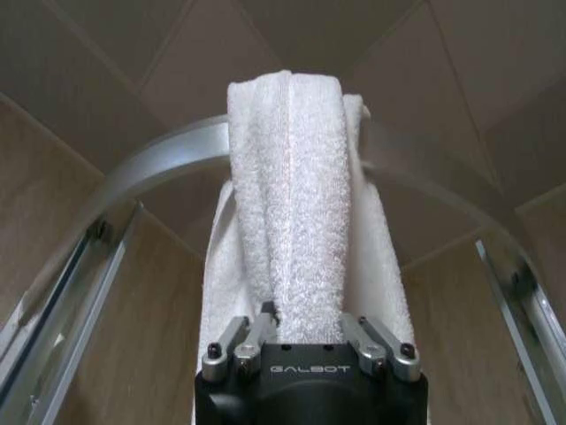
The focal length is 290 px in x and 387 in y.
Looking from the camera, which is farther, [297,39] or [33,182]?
[33,182]

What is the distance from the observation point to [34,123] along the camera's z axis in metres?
0.774

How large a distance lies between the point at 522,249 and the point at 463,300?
20.71 inches

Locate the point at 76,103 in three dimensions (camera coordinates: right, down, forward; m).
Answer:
(-0.538, -0.222, 0.739)

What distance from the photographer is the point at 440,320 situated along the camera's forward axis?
2.911 ft

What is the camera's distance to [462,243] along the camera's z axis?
0.938 m

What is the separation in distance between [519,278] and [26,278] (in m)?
0.996

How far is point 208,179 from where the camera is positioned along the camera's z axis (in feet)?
2.759

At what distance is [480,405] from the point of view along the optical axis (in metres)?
0.732

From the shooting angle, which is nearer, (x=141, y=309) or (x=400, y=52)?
(x=400, y=52)

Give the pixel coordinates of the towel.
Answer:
(287, 204)

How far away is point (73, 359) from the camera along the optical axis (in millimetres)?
316

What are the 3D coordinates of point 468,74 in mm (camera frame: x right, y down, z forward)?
(416, -243, 649)

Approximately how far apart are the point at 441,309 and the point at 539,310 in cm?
51.4

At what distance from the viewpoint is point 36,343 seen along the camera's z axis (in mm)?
339

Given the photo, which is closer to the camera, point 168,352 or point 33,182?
point 33,182

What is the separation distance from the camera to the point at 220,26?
622 mm

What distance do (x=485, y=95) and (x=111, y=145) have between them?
38.12 inches
